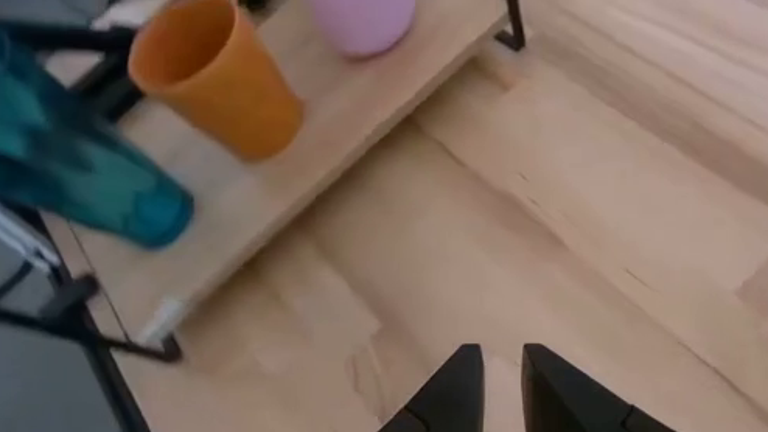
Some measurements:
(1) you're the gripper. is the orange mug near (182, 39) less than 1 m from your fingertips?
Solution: Yes
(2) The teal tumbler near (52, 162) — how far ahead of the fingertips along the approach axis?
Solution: 0.220 m
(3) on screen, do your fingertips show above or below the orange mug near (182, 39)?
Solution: Below
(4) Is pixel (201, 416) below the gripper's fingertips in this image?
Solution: Yes
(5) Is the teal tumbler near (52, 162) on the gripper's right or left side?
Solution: Left
